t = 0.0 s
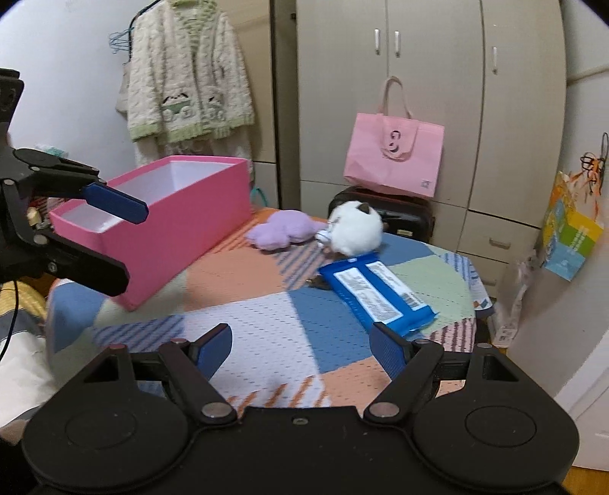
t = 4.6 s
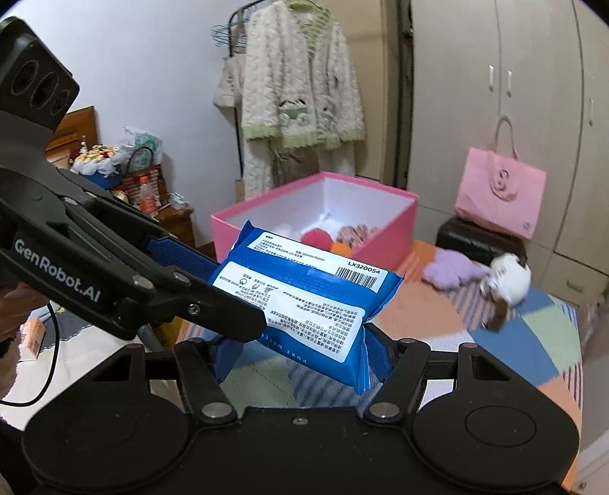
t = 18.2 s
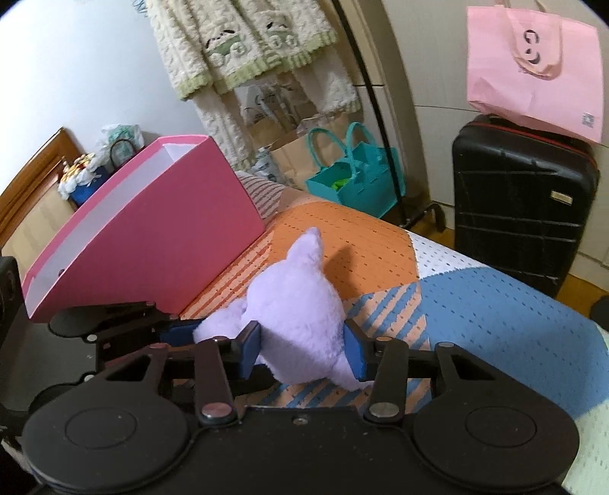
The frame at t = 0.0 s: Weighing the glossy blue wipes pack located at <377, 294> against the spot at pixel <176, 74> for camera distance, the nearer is the glossy blue wipes pack located at <377, 294>.
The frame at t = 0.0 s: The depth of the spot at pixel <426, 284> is 34.0 cm.
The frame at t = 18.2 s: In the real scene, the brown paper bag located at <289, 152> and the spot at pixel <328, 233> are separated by 81.3 cm, point to point.
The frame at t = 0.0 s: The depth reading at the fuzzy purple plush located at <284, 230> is 40.7 cm.
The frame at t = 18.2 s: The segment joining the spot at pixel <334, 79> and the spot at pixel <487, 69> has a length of 63.9 cm.
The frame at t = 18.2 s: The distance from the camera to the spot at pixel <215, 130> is 84.5 cm.
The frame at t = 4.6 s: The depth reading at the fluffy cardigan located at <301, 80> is 90.9 cm.
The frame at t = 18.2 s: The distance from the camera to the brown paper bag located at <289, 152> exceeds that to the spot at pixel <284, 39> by 25.9 cm.
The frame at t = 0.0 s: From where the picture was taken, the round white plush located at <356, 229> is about 35.5 cm away.
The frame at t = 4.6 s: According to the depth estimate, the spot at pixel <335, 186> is 55.8 cm from the camera.
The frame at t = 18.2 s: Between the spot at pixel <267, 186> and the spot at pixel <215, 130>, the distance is 66.0 cm.
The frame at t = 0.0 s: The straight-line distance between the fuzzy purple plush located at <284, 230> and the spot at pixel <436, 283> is 22.5 cm.
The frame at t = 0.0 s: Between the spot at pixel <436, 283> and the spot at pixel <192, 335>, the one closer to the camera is the spot at pixel <192, 335>.
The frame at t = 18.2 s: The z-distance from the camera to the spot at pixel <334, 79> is 89.2 cm.
